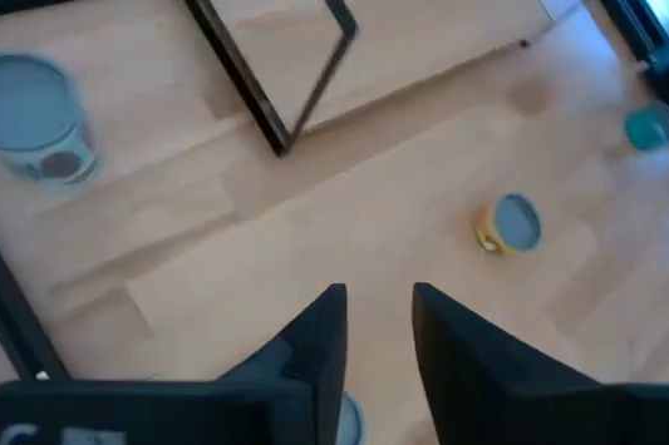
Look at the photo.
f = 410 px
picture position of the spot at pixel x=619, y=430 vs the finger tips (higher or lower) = lower
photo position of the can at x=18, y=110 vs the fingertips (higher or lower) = higher
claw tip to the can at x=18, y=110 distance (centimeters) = 26.2
